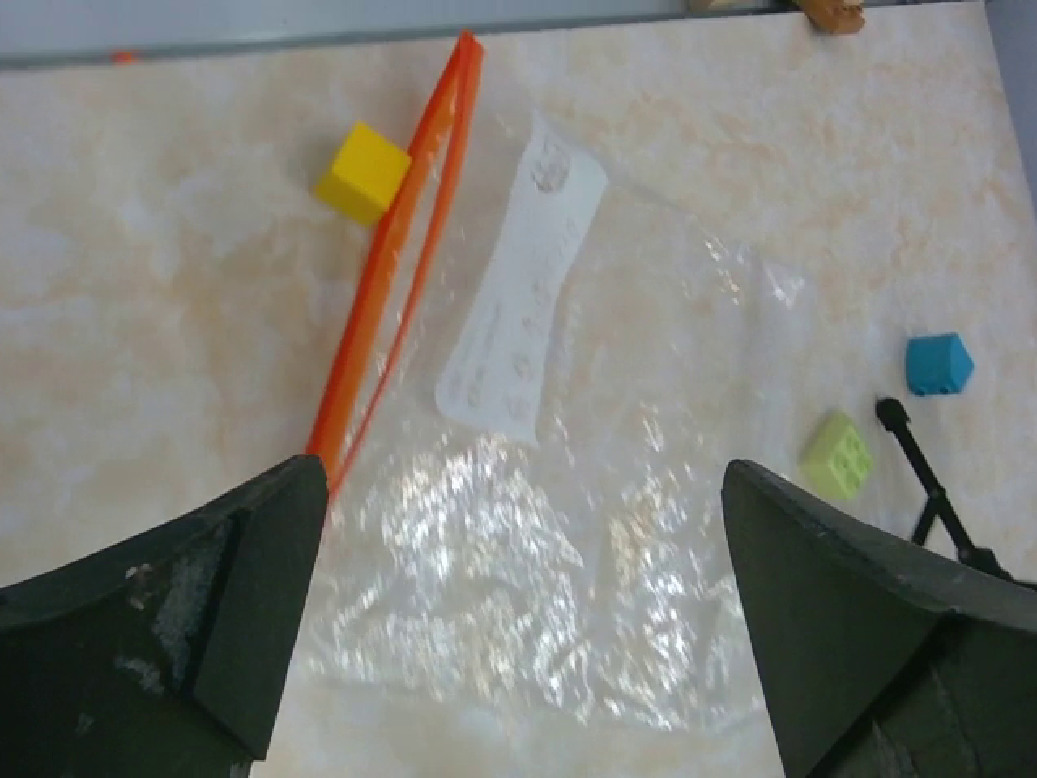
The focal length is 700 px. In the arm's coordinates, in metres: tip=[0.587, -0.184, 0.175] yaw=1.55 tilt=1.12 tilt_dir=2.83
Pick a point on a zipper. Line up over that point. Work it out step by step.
Zipper: at (386, 276)
Going straight down, the gripper lands at: (329, 491)
Error right in the picture ~ 0.013 m
Error up in the picture ~ 0.083 m
Picture right, in the arm's axes = (cos(yaw), sin(yaw)) = (cos(1.55), sin(1.55)) = (0.021, 1.000)
Picture up, in the arm's axes = (-sin(yaw), cos(yaw)) = (-1.000, 0.021)
Move = error right * picture right + error up * picture up = 0.013 * (0.021, 1.000) + 0.083 * (-1.000, 0.021) = (-0.083, 0.015) m
New position = tip + move = (0.587, -0.184) + (-0.083, 0.015) = (0.504, -0.169) m
Length of the move = sqrt((-0.083)**2 + 0.015**2) = 0.084 m
Lined up to begin with (within 0.02 m)? 0.084 >= 0.02, so no
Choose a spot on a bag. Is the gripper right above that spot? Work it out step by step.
Bag: at (551, 535)
Going straight down, the gripper lands at: (329, 491)
Error right in the picture ~ 0.104 m
Error up in the picture ~ -0.019 m
Picture right, in the arm's axes = (cos(yaw), sin(yaw)) = (cos(1.55), sin(1.55)) = (0.021, 1.000)
Picture up, in the arm's axes = (-sin(yaw), cos(yaw)) = (-1.000, 0.021)
Move = error right * picture right + error up * picture up = 0.104 * (0.021, 1.000) + (-0.019) * (-1.000, 0.021) = (0.021, 0.104) m
New position = tip + move = (0.587, -0.184) + (0.021, 0.104) = (0.608, -0.080) m
Length of the move = sqrt(0.021**2 + 0.104**2) = 0.106 m
Lined up (within 0.02 m)? 0.106 >= 0.02, so no
